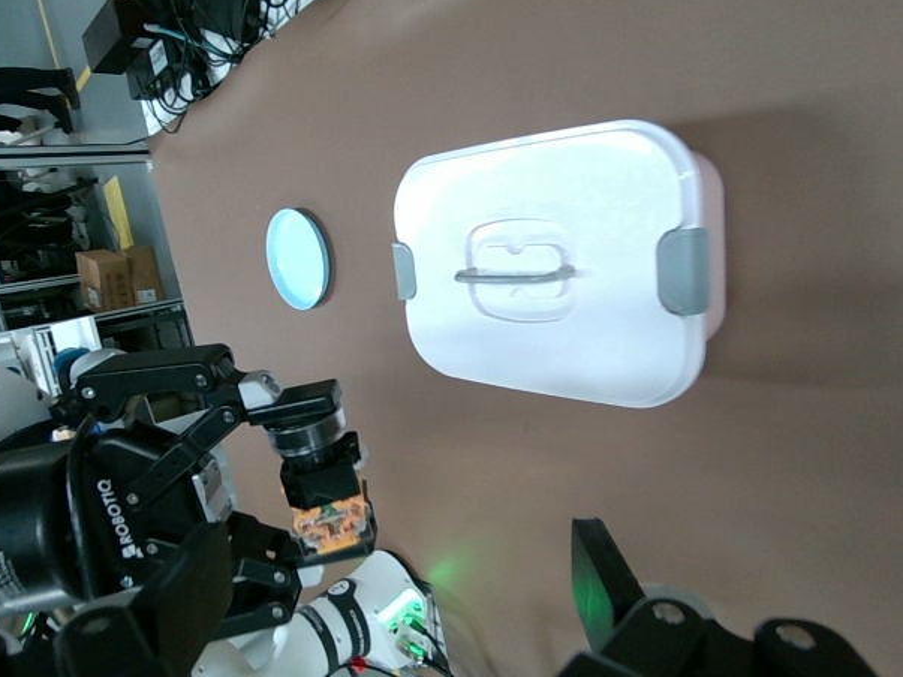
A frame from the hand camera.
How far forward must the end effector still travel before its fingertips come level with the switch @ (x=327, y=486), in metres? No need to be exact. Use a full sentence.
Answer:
Projected onto the approach axis, the distance from the fingertips to the switch @ (x=327, y=486) comes to 0.09 m.
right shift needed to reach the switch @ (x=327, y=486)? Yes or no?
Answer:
no
